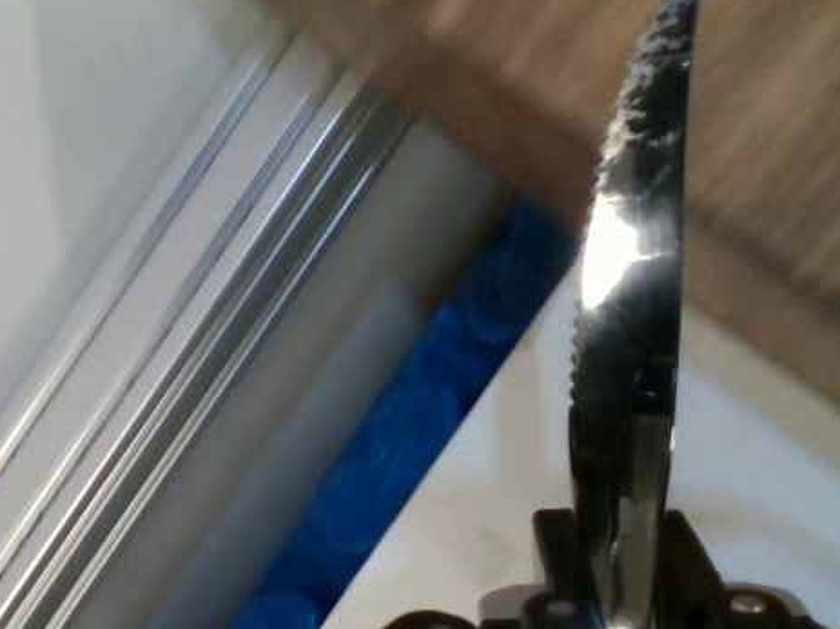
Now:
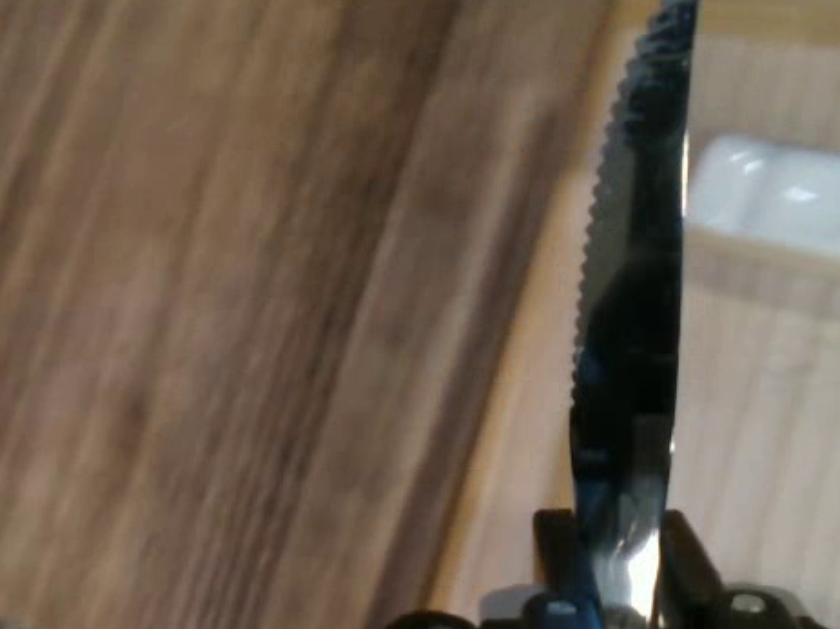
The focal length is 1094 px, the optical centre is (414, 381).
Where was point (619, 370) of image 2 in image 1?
moved
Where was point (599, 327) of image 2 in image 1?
moved
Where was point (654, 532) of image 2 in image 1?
moved
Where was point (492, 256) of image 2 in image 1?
out of view
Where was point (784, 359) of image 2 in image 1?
out of view
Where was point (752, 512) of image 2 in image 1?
out of view
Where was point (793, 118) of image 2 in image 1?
out of view
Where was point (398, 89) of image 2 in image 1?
out of view
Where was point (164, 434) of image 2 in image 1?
out of view
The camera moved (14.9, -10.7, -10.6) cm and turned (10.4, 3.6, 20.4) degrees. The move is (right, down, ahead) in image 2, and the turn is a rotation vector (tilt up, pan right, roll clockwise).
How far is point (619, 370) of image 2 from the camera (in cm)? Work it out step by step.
In image 1: it moved, so can't triangulate
Estimated depth ≈ 15.8 cm
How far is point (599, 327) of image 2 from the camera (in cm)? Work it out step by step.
In image 1: it moved, so can't triangulate
Estimated depth ≈ 15.9 cm
